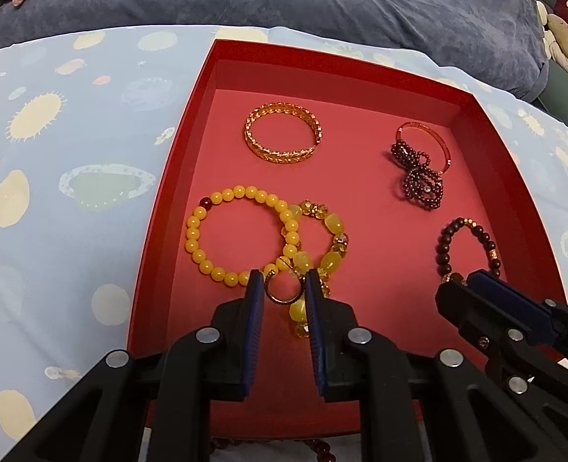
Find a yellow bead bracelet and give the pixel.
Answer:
(229, 244)

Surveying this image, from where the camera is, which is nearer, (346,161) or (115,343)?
(115,343)

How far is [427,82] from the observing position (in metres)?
0.219

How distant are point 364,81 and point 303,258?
160mm

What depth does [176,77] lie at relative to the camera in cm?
23.3

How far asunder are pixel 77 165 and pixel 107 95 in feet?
0.267

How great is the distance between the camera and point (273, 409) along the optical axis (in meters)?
0.129

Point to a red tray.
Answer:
[180, 156]

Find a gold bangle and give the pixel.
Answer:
(283,139)

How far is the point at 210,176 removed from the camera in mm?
187

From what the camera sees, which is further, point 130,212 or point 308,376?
point 130,212

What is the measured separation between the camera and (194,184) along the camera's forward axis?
18.2 centimetres

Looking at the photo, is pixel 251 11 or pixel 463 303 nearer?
pixel 463 303

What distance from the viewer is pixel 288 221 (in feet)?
0.539

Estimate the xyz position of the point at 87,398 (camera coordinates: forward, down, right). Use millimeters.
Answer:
(54, 43, -48)

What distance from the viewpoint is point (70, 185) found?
0.166 m

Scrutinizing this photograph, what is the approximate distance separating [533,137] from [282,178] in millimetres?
386

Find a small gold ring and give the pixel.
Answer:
[283,298]

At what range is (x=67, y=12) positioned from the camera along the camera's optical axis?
467 mm

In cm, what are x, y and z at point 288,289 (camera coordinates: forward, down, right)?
(15.8, 3.1, 0.2)

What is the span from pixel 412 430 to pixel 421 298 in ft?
0.442
